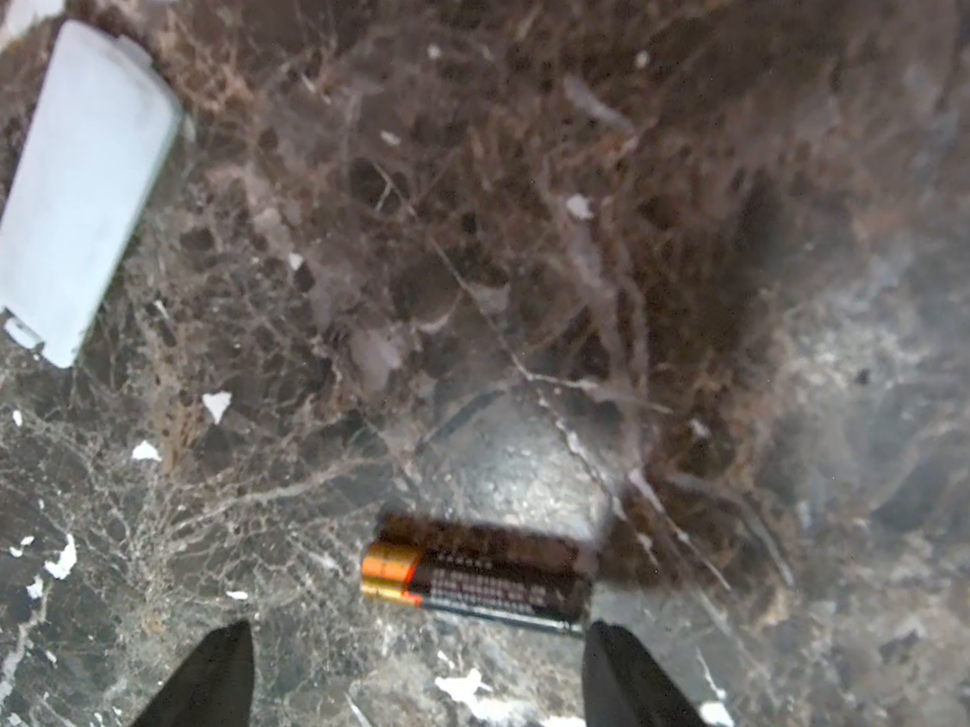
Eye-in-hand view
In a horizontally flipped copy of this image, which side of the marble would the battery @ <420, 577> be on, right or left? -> right
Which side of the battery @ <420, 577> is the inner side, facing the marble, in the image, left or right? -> right
